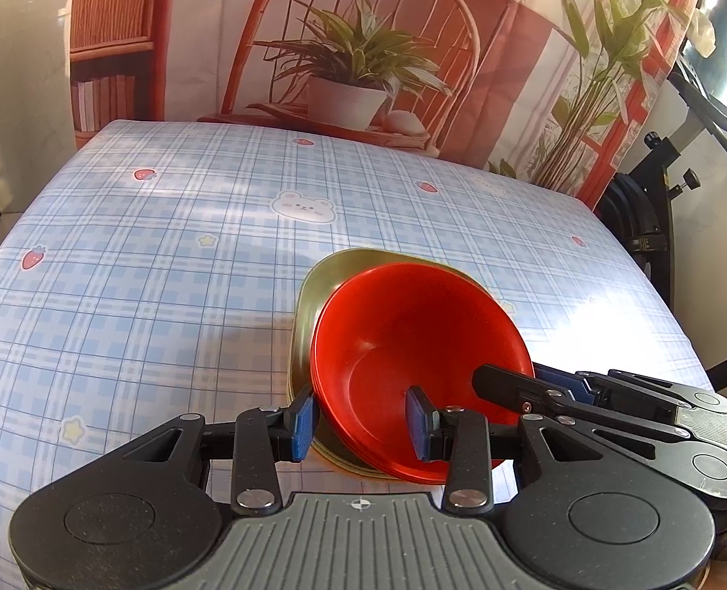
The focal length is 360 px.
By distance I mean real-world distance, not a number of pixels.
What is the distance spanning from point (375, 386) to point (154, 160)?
0.381 metres

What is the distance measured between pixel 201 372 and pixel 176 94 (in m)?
0.535

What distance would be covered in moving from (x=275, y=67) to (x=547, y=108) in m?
0.548

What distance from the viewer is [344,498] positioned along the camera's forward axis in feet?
0.195

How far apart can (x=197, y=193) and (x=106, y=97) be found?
393 mm

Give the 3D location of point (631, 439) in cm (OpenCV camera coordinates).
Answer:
(9.6, 5.1, 9.4)

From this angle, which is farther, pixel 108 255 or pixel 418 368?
pixel 108 255

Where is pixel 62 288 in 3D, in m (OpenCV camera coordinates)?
(-0.242, -0.008, 0.215)

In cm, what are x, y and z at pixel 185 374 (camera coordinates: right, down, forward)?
(-11.5, 5.0, 20.9)

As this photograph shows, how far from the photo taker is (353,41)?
0.491m

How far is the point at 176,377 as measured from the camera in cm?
20.5

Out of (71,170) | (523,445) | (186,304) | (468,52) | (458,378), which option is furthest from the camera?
(468,52)

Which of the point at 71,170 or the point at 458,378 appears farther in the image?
the point at 71,170

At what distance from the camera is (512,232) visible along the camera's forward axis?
456mm

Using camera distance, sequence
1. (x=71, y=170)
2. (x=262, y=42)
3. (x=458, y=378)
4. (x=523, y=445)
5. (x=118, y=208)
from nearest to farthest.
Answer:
(x=523, y=445), (x=458, y=378), (x=118, y=208), (x=71, y=170), (x=262, y=42)

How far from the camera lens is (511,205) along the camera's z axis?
0.519m

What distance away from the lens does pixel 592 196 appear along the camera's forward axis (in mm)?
798

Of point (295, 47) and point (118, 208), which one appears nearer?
point (118, 208)

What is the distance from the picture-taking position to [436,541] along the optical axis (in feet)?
0.156

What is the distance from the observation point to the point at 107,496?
1.92 inches

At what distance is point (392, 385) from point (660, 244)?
3.106ft

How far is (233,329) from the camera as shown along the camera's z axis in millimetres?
243

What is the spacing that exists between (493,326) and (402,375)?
59mm
